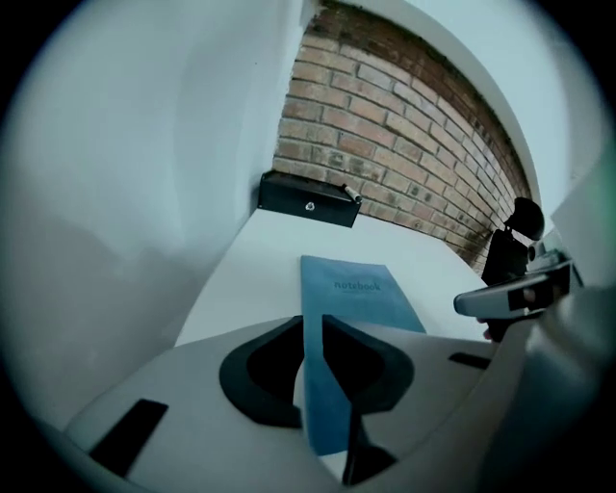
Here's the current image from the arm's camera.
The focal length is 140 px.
I'd like the distance from the camera to the point at 362,161. Answer in a sentence. The distance from the camera to the point at 362,161 is 40.2 centimetres.
Which has the larger depth value, the point at 308,299 or the point at 377,162? Answer in a sentence. Comparing the point at 377,162 and the point at 308,299, the more distant object is the point at 377,162.
camera to the point at 270,289 distance pls
Answer in a sentence. The distance from the camera to the point at 270,289 is 16.0 centimetres.
